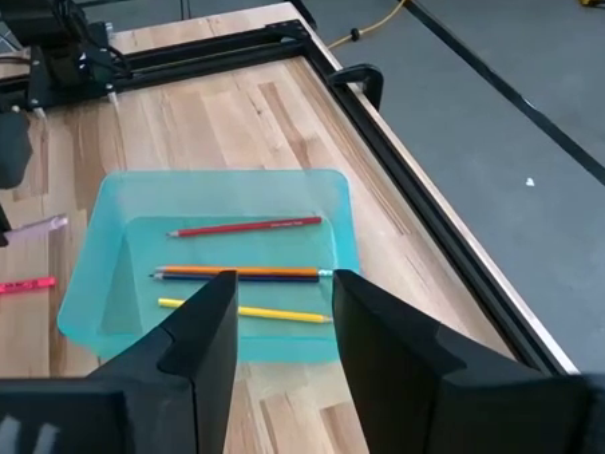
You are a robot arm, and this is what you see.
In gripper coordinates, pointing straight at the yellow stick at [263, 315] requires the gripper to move down.
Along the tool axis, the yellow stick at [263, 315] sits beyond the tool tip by 26.7 cm.
